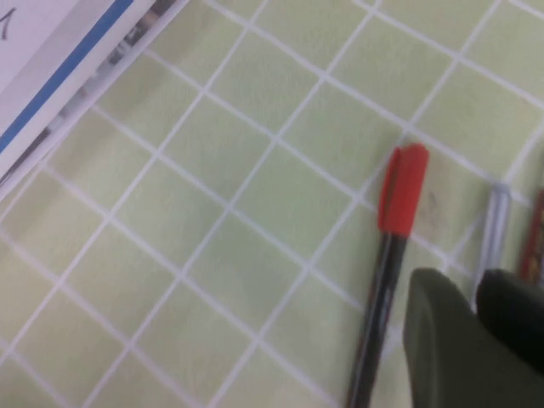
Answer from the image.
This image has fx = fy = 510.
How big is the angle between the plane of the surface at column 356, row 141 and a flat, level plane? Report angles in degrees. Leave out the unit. 0
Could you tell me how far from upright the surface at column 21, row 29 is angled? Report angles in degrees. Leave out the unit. 90
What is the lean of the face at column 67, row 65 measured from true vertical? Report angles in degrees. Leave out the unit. 16
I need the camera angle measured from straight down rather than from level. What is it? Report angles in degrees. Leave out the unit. 15
